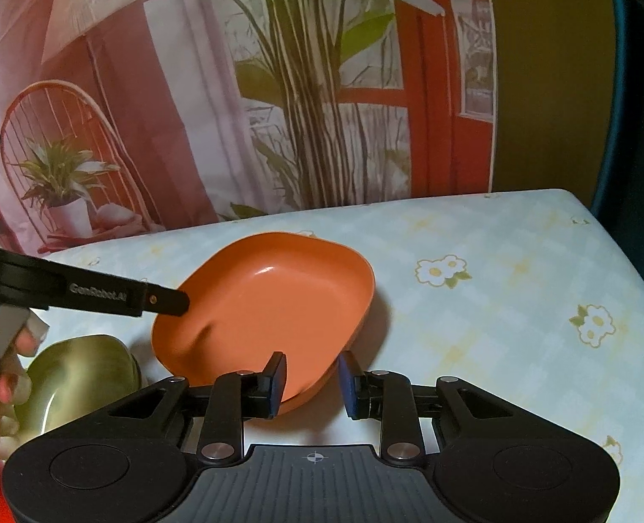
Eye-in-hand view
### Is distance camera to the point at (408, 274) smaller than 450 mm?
yes

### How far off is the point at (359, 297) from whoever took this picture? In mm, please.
Its depth is about 210 mm.

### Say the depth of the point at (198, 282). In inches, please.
Somewhere near 9.3 in.

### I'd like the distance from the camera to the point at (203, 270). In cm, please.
24.0 cm from the camera.

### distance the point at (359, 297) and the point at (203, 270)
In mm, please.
Roughly 123 mm in a straight line.

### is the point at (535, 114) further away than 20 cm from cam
yes

